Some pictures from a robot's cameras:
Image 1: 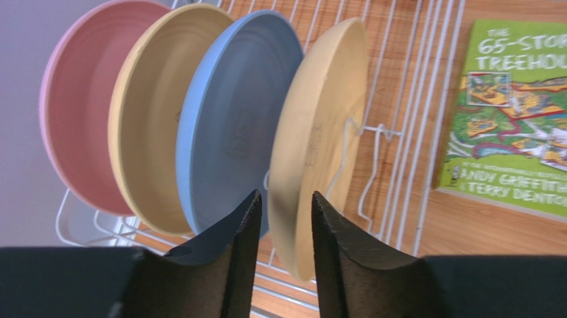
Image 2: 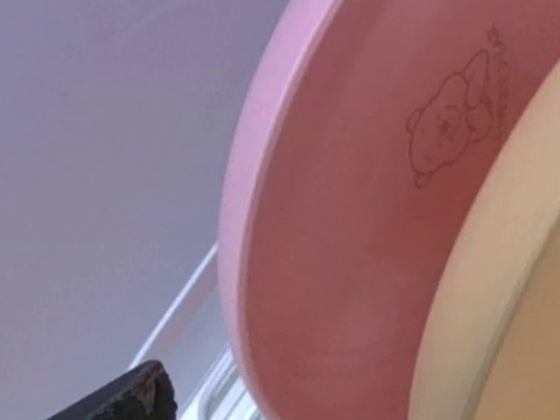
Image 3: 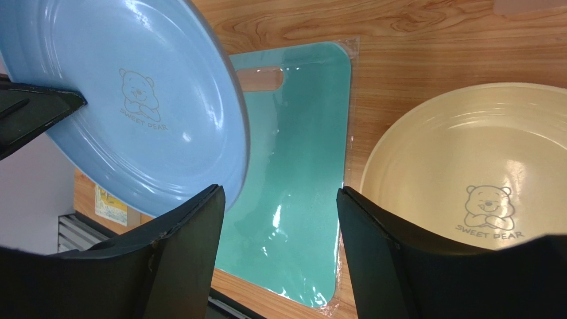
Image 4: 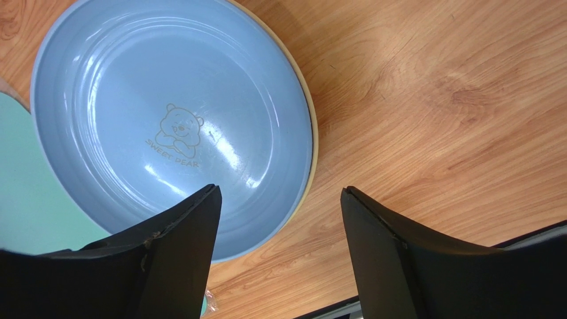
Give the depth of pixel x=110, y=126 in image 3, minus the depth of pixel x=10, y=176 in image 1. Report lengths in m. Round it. -0.05 m.
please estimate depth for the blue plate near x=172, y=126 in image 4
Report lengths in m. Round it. 0.21 m.
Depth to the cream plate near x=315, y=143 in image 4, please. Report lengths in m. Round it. 0.18 m.
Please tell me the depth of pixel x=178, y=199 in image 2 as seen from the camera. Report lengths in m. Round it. 0.37 m.
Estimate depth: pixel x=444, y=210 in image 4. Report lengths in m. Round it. 0.21 m.
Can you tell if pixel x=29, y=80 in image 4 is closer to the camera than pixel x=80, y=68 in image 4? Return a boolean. False
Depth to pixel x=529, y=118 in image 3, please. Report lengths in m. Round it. 0.22 m.
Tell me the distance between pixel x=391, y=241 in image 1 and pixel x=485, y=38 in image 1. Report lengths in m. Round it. 0.24 m.
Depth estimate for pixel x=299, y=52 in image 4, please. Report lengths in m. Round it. 0.19 m.
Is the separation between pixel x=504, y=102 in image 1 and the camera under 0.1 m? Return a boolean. False
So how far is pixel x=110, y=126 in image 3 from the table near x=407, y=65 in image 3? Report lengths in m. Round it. 0.27 m.
